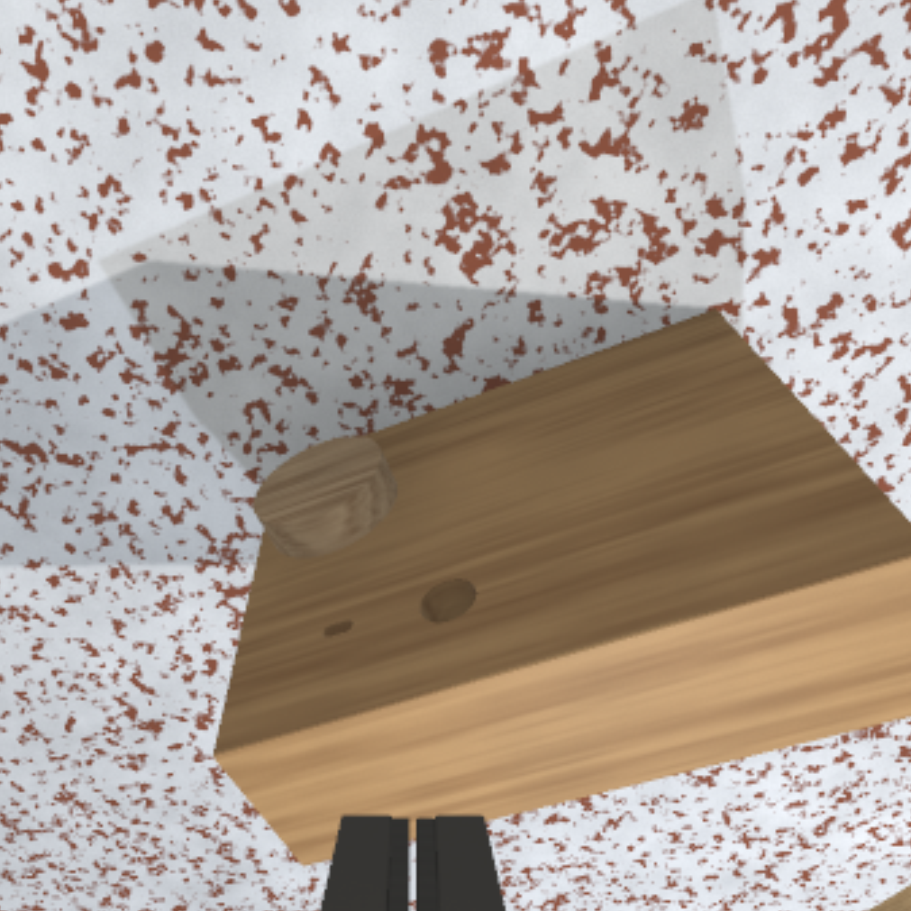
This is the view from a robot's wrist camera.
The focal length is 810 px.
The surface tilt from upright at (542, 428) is 0°.
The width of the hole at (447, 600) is 0.018 m.
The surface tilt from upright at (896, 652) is 90°.
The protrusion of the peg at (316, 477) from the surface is 0.017 m.
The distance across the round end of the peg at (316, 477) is 0.053 m.
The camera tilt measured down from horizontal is 59°.
